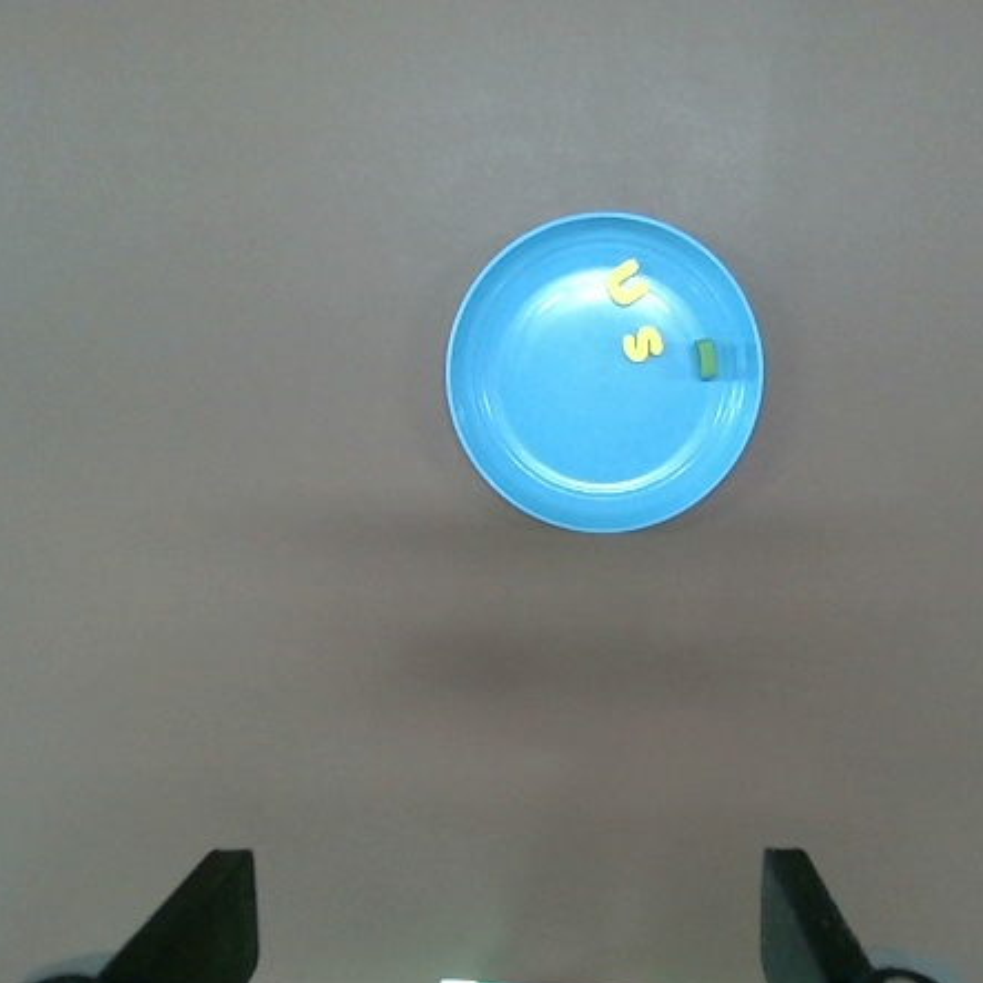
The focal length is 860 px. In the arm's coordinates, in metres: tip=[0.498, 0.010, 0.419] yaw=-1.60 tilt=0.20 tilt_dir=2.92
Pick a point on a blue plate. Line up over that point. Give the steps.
Blue plate: at (600, 442)
Going straight down, the gripper lands at: (573, 457)
Offset right in the picture: about 0.017 m
Offset up in the picture: about 0.008 m
Picture right, in the arm's axes = (cos(yaw), sin(yaw)) = (cos(-1.60), sin(-1.60)) = (-0.029, -1.000)
Picture up, in the arm's axes = (-sin(yaw), cos(yaw)) = (1.000, -0.029)
Move = offset right * picture right + offset up * picture up = 0.017 * (-0.029, -1.000) + 0.008 * (1.000, -0.029) = (0.008, -0.017) m
New position = tip + move = (0.498, 0.010) + (0.008, -0.017) = (0.506, -0.007) m
Length of the move = sqrt(0.008^2 + (-0.017)^2) = 0.019 m
Lined up before the move (within 0.02 m)? 0.019 < 0.02, so yes
